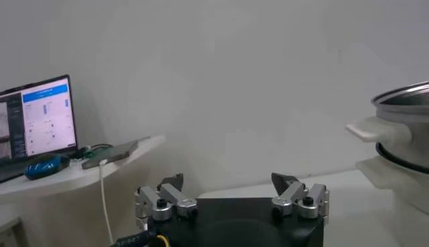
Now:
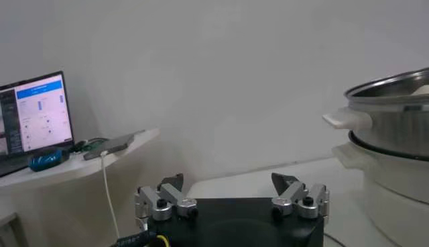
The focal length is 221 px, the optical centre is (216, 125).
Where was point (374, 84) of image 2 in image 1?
[407, 91]
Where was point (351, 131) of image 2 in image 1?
[379, 144]
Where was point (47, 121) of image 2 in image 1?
[52, 125]
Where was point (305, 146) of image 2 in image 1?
[320, 157]
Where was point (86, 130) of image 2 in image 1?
[90, 135]
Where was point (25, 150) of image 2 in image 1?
[28, 154]
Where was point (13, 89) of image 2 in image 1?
[19, 92]
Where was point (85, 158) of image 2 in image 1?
[83, 167]
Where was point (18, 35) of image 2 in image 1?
[28, 39]
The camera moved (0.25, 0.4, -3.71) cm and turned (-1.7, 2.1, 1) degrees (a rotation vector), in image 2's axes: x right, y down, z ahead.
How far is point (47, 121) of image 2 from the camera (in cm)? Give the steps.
In image 1: (52, 125)
Lens distortion: small
With the camera's turn undone = (52, 125) rotated by (1.7, -2.1, -1) degrees = (39, 121)
Parallax in x = 39 − 47 = -8 px, too small to triangulate
Estimated depth ≈ 71.8 cm
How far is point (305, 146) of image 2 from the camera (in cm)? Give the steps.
In image 1: (320, 157)
Lens distortion: small
With the camera's turn undone = (320, 157) rotated by (1.7, -2.1, -1) degrees = (310, 148)
Parallax in x = 310 − 305 = 5 px, too small to triangulate
Estimated depth ≈ 67.6 cm
